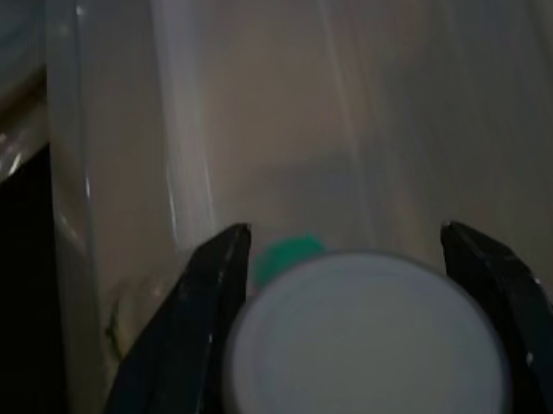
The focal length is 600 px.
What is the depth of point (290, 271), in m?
0.082
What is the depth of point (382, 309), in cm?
7.9
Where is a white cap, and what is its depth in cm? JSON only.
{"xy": [369, 398], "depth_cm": 7.1}
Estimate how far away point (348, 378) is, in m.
0.072
